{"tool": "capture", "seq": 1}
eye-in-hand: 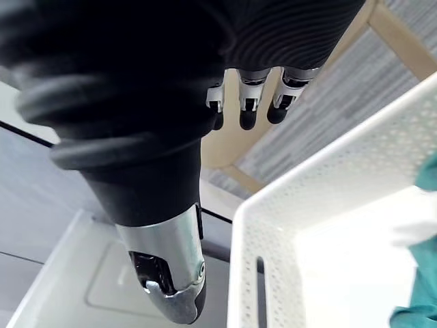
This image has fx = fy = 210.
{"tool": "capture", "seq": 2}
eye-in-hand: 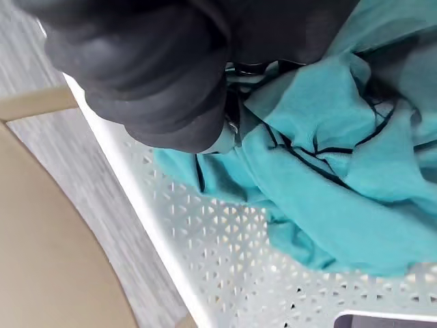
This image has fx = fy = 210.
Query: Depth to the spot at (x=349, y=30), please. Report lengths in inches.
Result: 3.1 inches.
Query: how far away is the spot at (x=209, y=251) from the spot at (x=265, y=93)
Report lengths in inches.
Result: 4.4 inches.
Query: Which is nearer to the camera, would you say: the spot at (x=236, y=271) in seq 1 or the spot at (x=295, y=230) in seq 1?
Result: The spot at (x=236, y=271) in seq 1.
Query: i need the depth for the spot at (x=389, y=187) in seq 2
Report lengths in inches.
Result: 3.0 inches.
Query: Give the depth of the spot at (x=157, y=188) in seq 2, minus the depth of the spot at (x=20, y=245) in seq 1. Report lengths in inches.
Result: -20.0 inches.
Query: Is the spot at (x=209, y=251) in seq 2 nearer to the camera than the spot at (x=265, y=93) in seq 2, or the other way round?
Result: The spot at (x=265, y=93) in seq 2.
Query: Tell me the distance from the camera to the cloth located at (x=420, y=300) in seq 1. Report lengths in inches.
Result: 8.6 inches.
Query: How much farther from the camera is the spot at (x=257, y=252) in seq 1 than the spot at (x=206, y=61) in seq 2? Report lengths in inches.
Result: 10.0 inches.
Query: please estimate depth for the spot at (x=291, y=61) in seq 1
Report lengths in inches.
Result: 3.7 inches.
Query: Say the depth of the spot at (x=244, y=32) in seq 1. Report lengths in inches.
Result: 2.6 inches.
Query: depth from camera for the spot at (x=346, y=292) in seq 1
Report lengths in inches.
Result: 11.3 inches.
